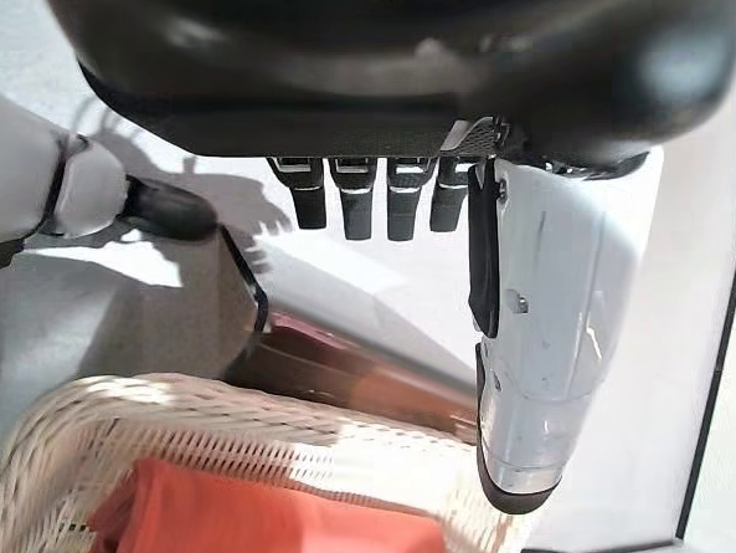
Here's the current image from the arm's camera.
**Question:** What's the as-the-crow-flies distance from pixel 210,193 to pixel 284,213 (centimetres)?
**Answer:** 10.8

**Question:** Looking at this photo, what's the depth of pixel 118,367 (centimetres)?
**Answer:** 54.7

**Question:** Who is nearer to the camera, pixel 284,213 or pixel 457,272?
**Answer:** pixel 284,213

**Question:** If you measured straight from pixel 118,367 to pixel 457,272 with a ruler, what would you get (centimetres)?
**Answer:** 58.1

**Question:** How much distance separates the camera from pixel 210,199 (centimetres)?
**Answer:** 56.4

**Question:** How far is pixel 210,193 from where the picture was taken (centimetres)?
**Answer:** 56.3

